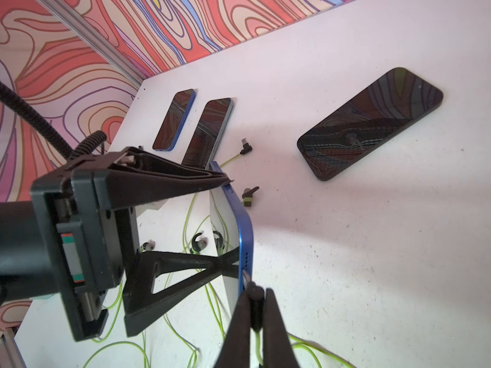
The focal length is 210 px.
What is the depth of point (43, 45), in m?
0.53
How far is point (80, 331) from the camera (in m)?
0.13
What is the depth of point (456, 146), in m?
0.20
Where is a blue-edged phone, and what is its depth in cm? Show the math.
Position in the image: (182, 102)
Endpoints: (161, 150), (188, 89)
Span in pixels = sqrt((188 - 161)^2 + (150 - 89)^2) = 67 px
Real span: about 14.9 cm
Depth = focal length * real span / span in pixels = 210 * 14.9 / 67 = 46.7 cm
